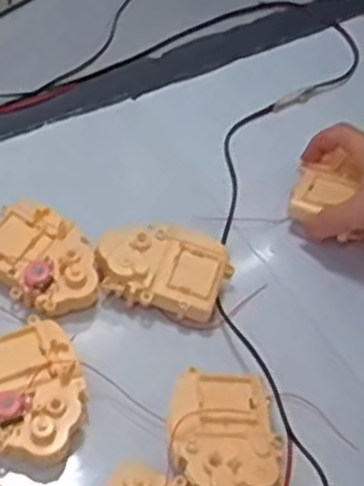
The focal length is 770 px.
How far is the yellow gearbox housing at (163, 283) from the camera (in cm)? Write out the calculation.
Edge pixels: (94, 248), (222, 289)
Real size ≈ 10.3 cm
Size in the image = sqrt((222 - 94)^2 + (289 - 248)^2) = 134 px
Depth = focal length * real size / size in the image = 770 * 10.3 / 134 = 59.2 cm
